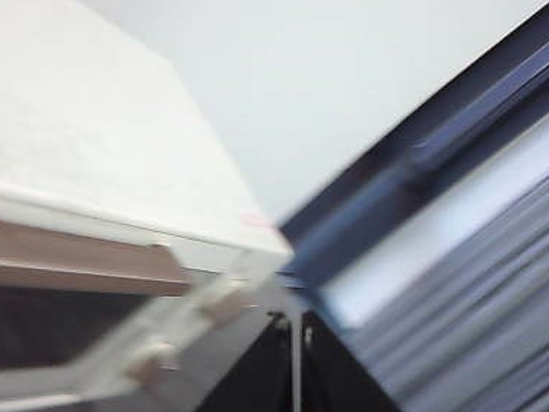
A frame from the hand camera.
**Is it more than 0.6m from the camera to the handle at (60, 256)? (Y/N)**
N

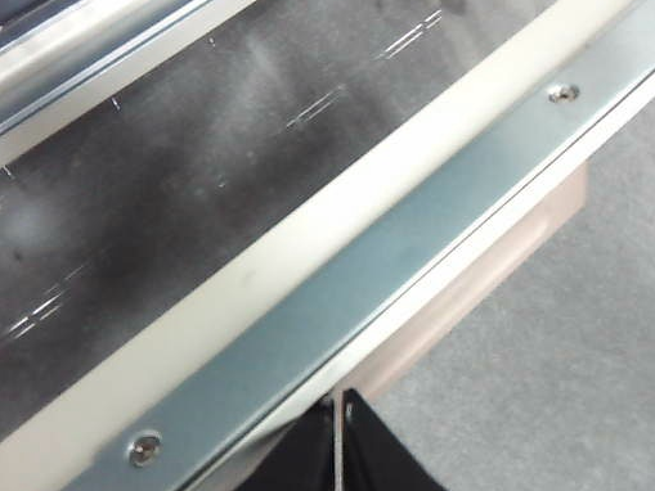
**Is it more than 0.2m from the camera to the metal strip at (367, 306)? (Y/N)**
N

